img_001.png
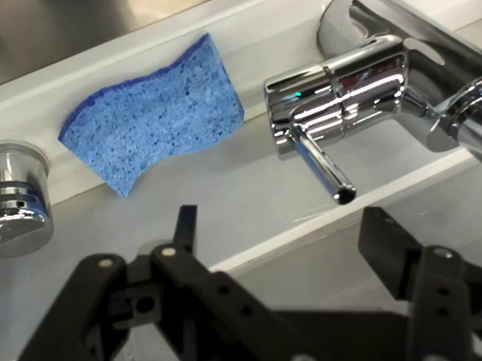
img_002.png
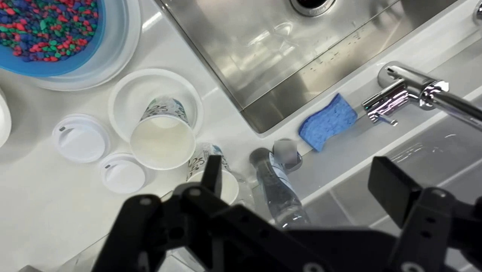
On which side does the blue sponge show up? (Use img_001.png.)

Left.

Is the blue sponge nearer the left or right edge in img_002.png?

Right.

